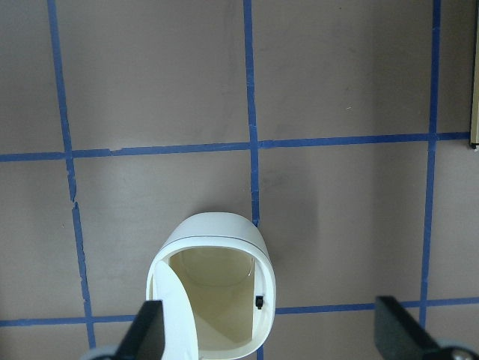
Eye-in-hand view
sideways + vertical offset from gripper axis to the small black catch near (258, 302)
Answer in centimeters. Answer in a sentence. You'd move 0.5 centimeters to the right and 8.2 centimeters down.
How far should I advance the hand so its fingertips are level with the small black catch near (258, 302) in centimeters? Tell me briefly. Close to 18.3 centimeters.
